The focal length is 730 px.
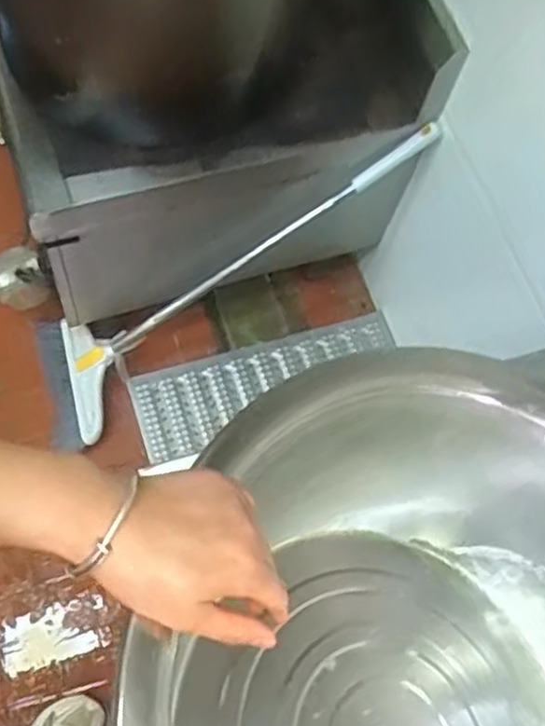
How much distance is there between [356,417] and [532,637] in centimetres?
33.7

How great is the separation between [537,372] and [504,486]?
6.33 inches

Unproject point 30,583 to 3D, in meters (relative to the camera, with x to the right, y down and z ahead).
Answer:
(-0.481, 0.440, 1.380)

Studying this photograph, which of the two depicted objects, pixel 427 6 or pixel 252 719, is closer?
pixel 252 719

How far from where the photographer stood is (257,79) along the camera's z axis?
134.8cm

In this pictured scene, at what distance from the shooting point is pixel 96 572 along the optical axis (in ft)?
1.214

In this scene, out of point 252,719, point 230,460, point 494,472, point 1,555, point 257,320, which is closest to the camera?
point 230,460

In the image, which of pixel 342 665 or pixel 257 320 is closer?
pixel 342 665

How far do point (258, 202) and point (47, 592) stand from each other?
85.0cm

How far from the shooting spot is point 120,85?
1.283m

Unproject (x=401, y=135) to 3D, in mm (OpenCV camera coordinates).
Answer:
(210, -375, 1312)

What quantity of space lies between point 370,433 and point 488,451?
11.2 cm

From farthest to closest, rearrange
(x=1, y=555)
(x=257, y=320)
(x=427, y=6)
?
1. (x=257, y=320)
2. (x=1, y=555)
3. (x=427, y=6)

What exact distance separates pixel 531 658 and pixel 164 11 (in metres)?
1.013

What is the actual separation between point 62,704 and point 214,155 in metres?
1.010

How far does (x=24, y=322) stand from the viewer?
1.597m

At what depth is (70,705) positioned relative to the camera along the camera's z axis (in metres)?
1.258

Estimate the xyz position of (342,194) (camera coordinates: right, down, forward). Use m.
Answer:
(0.118, -0.293, 1.362)

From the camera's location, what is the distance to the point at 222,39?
1.163 metres

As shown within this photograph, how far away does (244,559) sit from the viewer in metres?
0.399

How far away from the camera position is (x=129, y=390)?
5.061ft

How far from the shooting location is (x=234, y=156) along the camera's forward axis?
1.261 m

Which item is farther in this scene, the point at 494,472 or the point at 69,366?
the point at 69,366
